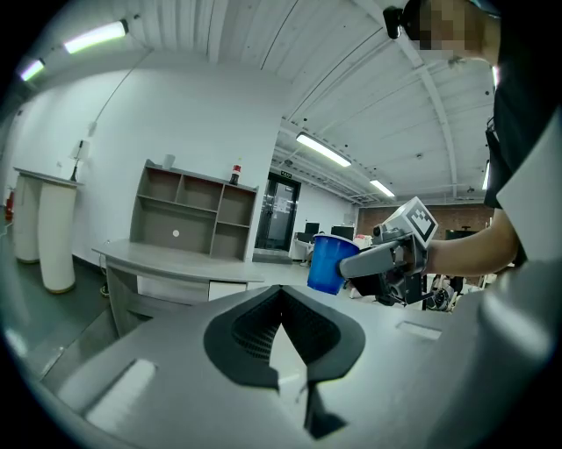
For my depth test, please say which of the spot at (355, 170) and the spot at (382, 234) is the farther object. the spot at (355, 170)
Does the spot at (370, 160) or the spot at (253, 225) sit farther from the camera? the spot at (370, 160)
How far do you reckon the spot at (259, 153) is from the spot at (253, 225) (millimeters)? 679 millimeters
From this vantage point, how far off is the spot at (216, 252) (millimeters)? 1006 millimeters
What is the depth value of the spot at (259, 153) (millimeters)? 1144 millimeters
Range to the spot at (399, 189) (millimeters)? 3506 millimeters
